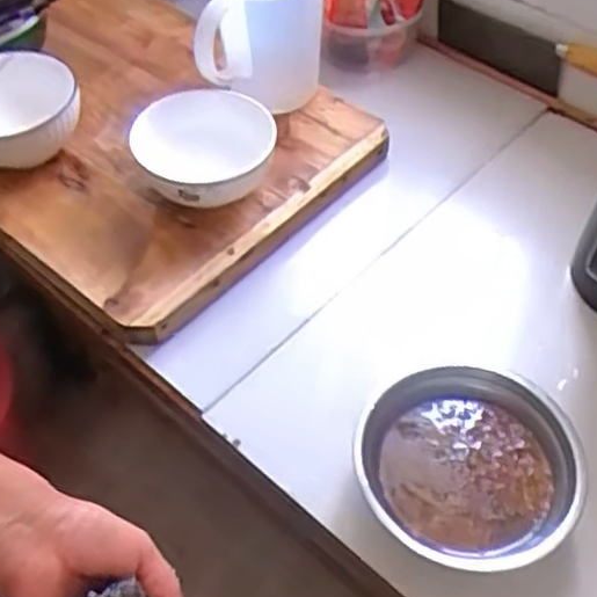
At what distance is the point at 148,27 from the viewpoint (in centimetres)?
105.1

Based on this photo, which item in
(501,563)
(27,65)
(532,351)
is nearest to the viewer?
(501,563)

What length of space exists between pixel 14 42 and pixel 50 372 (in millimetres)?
734

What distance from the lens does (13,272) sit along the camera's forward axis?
148.9cm

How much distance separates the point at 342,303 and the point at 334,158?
0.17 metres

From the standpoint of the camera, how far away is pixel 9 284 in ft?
4.92

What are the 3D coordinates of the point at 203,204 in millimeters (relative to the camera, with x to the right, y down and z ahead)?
(-100, -99, 826)

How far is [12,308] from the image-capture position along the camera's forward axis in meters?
1.50

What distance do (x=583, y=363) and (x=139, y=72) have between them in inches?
25.08

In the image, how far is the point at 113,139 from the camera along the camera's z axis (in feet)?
3.04

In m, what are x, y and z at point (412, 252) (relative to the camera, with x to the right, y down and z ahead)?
(0.130, -0.053, 0.894)

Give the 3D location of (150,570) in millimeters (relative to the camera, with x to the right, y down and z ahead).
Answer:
(-90, 165, 480)

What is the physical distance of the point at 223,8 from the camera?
0.85m

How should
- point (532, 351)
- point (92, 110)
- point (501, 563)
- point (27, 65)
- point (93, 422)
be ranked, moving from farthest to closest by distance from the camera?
point (93, 422)
point (92, 110)
point (27, 65)
point (532, 351)
point (501, 563)

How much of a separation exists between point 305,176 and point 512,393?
0.35 metres

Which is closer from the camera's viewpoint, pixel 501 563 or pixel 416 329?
pixel 501 563

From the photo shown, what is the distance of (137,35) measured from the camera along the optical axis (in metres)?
1.05

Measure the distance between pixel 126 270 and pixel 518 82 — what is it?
568mm

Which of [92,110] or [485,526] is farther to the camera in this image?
[92,110]

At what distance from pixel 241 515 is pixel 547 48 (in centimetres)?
88.5

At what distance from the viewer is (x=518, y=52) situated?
100.5 cm

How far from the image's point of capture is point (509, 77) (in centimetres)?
101.9
